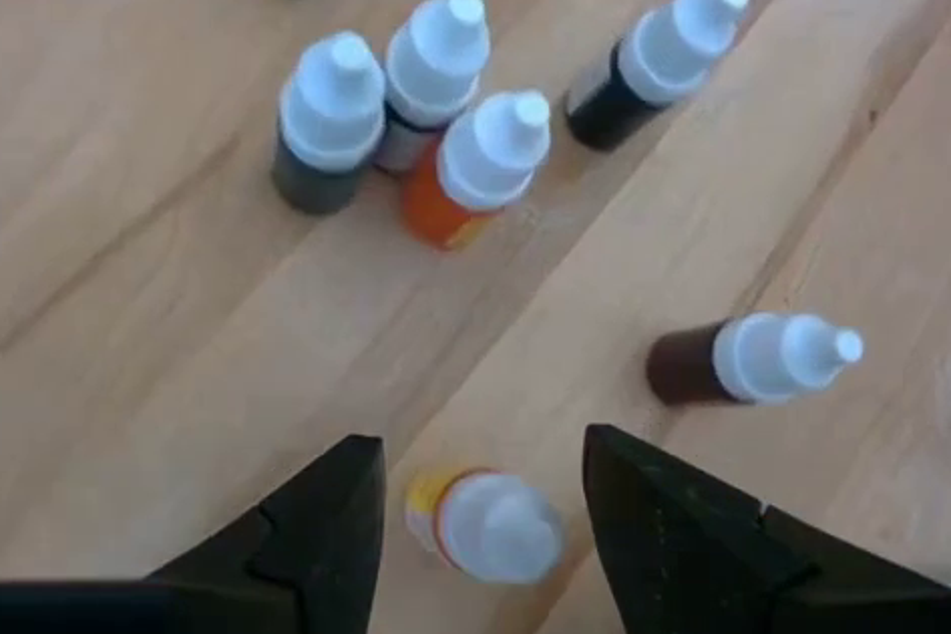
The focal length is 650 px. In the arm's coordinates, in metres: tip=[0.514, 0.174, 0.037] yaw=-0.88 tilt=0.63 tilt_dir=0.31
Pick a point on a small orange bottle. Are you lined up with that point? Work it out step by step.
Small orange bottle: pixel (471, 176)
Going straight down, the gripper lands at: (434, 455)
Offset right in the image ≈ -0.003 m
Offset up in the image ≈ 0.048 m
Image right, in the arm's axes = (cos(yaw), sin(yaw)) = (cos(-0.88), sin(-0.88)) = (0.637, -0.771)
Image up, in the arm's axes = (-sin(yaw), cos(yaw)) = (0.771, 0.637)
Move = offset right × image right + offset up × image up = -0.003 × (0.637, -0.771) + 0.048 × (0.771, 0.637) = (0.035, 0.033) m
New position = tip + move = (0.514, 0.174) + (0.035, 0.033) = (0.549, 0.207) m
Distance to move = √(0.035² + 0.033²) = 0.048 m
Lined up (within 0.02 m)? 0.048 ≥ 0.02, so no
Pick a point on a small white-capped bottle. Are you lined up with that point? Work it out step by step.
Small white-capped bottle: pixel (332, 93)
Going straight down, the gripper lands at: (434, 455)
Offset right in the image ≈ -0.030 m
Offset up in the image ≈ 0.055 m
Image right, in the arm's axes = (cos(yaw), sin(yaw)) = (cos(-0.88), sin(-0.88)) = (0.637, -0.771)
Image up, in the arm's axes = (-sin(yaw), cos(yaw)) = (0.771, 0.637)
Move = offset right × image right + offset up × image up = -0.030 × (0.637, -0.771) + 0.055 × (0.771, 0.637) = (0.023, 0.058) m
New position = tip + move = (0.514, 0.174) + (0.023, 0.058) = (0.537, 0.232) m
Distance to move = √(0.023² + 0.058²) = 0.062 m
Lined up (within 0.02 m)? 0.062 ≥ 0.02, so no
